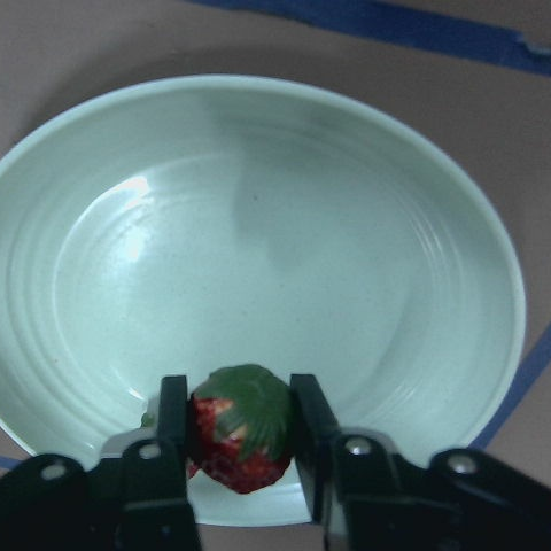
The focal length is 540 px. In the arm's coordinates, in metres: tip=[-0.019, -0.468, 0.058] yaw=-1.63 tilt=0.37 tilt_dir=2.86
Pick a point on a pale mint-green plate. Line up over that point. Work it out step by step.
Pale mint-green plate: at (191, 226)
Spot straight below the gripper: (240, 404)
Offset right in the picture ≈ -0.019 m
Offset up in the picture ≈ 0.035 m
Picture right, in the arm's axes = (cos(yaw), sin(yaw)) = (cos(-1.63), sin(-1.63)) = (-0.059, -0.998)
Picture up, in the arm's axes = (-sin(yaw), cos(yaw)) = (0.998, -0.059)
Move = offset right × picture right + offset up × picture up = -0.019 × (-0.059, -0.998) + 0.035 × (0.998, -0.059) = (0.036, 0.017) m
Target = tip + move = (-0.019, -0.468) + (0.036, 0.017) = (0.017, -0.451) m
Length of the move = √(0.036² + 0.017²) = 0.040 m
Already lined up (within 0.02 m)? 0.040 ≥ 0.02, so no
